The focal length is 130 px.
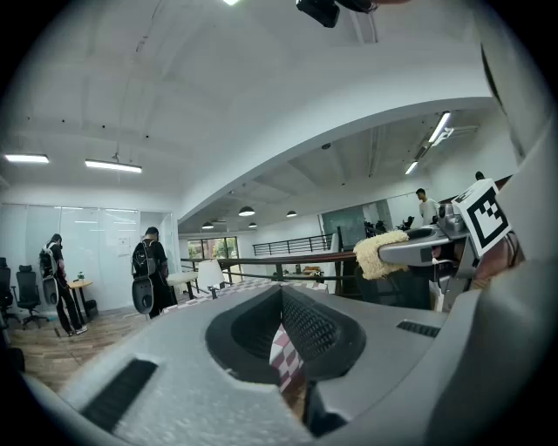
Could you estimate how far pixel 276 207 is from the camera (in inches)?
292.84

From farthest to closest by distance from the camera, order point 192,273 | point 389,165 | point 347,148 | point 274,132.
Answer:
point 389,165, point 347,148, point 192,273, point 274,132

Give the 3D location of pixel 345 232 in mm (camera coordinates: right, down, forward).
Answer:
(3285, 561, 5971)

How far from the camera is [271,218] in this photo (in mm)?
7563

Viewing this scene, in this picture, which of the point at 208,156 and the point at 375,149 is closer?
the point at 208,156

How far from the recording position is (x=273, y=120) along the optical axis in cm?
147.4

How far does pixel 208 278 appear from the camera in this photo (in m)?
0.833

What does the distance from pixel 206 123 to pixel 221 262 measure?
271.2cm

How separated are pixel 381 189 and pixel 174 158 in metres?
7.563

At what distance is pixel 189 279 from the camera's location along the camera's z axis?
1768mm

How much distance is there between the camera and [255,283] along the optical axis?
133.0 cm

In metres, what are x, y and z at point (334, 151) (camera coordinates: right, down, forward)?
(1.745, -2.169, 3.626)

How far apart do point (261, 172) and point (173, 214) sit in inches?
118.31

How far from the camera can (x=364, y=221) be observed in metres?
5.502

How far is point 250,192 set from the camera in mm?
5559

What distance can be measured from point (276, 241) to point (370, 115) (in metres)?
7.204

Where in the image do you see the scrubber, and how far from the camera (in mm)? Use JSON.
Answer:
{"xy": [370, 256], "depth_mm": 167}

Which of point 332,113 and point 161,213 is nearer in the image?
point 332,113
